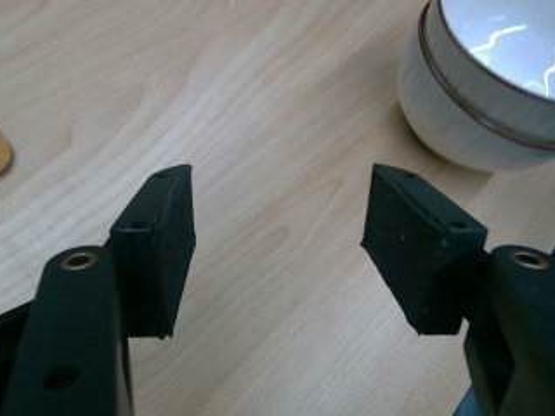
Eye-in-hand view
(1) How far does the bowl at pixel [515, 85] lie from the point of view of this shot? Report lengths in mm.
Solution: Measured from the camera, the bowl at pixel [515, 85] is 176 mm away.
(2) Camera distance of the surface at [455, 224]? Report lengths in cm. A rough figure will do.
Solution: The depth of the surface at [455, 224] is 8 cm.
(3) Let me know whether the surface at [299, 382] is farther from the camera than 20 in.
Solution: no
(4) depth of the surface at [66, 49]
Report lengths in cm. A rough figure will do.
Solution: Measured from the camera, the surface at [66, 49] is 23 cm away.
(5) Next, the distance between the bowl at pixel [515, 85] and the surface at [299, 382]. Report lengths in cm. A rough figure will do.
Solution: As the crow flies, the bowl at pixel [515, 85] to the surface at [299, 382] is 17 cm.
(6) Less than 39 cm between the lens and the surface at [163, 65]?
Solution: yes
